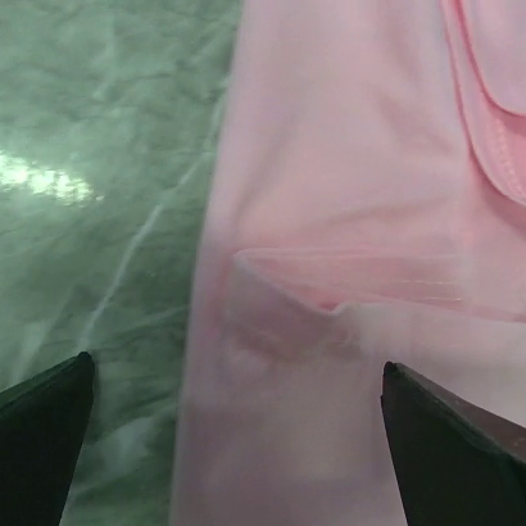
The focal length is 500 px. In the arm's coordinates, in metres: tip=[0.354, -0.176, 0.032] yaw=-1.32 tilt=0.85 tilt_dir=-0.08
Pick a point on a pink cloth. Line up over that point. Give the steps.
Pink cloth: pixel (439, 195)
Going straight down, the gripper lands at: (220, 360)
Error right in the picture ≈ 0.082 m
Error up in the picture ≈ 0.057 m
Picture right, in the arm's axes = (cos(yaw), sin(yaw)) = (cos(-1.32), sin(-1.32)) = (0.248, -0.969)
Picture up, in the arm's axes = (-sin(yaw), cos(yaw)) = (0.969, 0.248)
Move = error right × picture right + error up × picture up = 0.082 × (0.248, -0.969) + 0.057 × (0.969, 0.248) = (0.076, -0.065) m
Target = tip + move = (0.354, -0.176) + (0.076, -0.065) = (0.430, -0.241) m
Distance to move = √(0.076² + (-0.065)²) = 0.100 m
Already lined up (within 0.02 m)? 0.100 ≥ 0.02, so no
